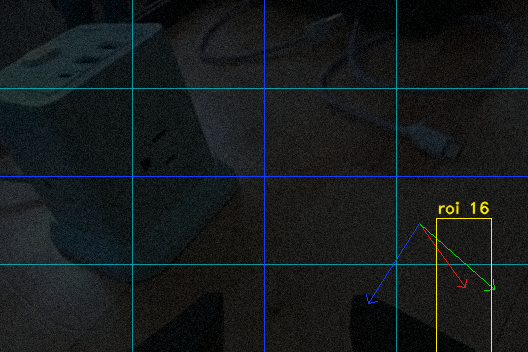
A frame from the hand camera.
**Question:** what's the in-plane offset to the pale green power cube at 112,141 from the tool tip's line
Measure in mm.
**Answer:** Go 63 mm to the left and 26 mm up.

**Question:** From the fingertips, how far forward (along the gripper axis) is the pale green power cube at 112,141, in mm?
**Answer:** Approximately 87 mm.

